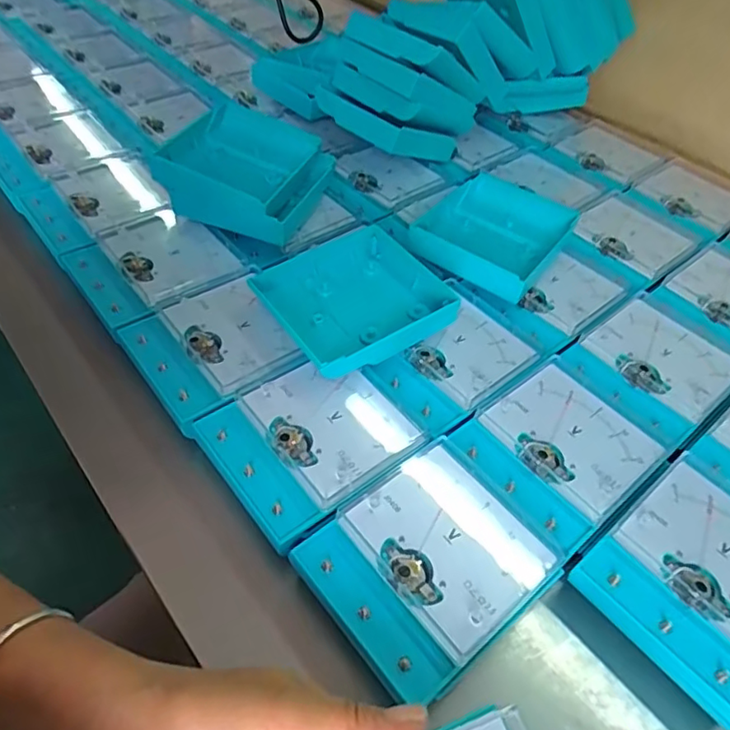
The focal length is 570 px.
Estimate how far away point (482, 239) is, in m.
0.47
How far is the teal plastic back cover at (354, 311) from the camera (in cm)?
41.9
